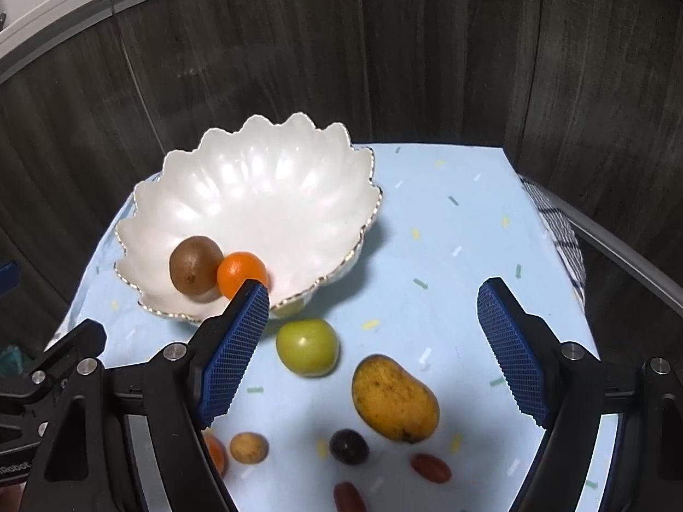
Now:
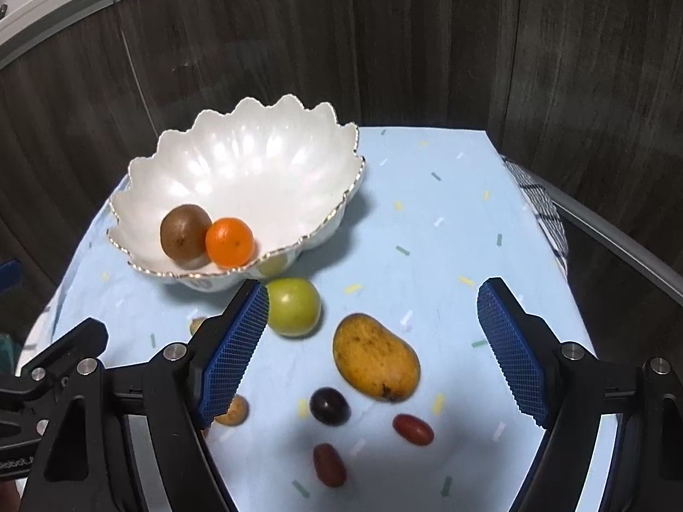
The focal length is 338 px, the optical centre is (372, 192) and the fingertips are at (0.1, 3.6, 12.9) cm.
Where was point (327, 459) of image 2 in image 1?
[347, 497]
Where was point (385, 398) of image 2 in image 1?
[404, 441]
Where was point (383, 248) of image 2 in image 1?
[400, 280]
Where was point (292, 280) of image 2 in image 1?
[309, 323]
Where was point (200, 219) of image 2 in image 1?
[211, 253]
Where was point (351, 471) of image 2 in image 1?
[370, 506]
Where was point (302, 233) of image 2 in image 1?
[318, 273]
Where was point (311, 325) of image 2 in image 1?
[329, 366]
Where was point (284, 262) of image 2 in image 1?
[300, 305]
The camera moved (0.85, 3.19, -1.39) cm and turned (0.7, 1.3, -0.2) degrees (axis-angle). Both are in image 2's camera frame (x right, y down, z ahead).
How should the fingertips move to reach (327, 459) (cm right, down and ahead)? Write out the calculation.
Same point in image 1: (347, 497)
Lens distortion: too large to triangulate
Depth ≈ 16.2 cm
Right of the camera ≈ -2.8 cm
Down from the camera ≈ 16.8 cm
From the fingertips = (right, down, depth) - fingertips = (-2.8, 16.8, 16.2) - (0.1, 3.6, 12.9) = (-2.9, 13.2, 3.3) cm
Between the fingers? no
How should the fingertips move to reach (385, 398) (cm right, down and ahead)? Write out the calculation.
Same point in image 1: (404, 441)
Lens distortion: too large to triangulate
Depth ≈ 18.7 cm
Right of the camera ≈ 0.8 cm
Down from the camera ≈ 13.2 cm
From the fingertips = (right, down, depth) - fingertips = (0.8, 13.2, 18.7) - (0.1, 3.6, 12.9) = (0.7, 9.6, 5.8) cm
Between the fingers? no
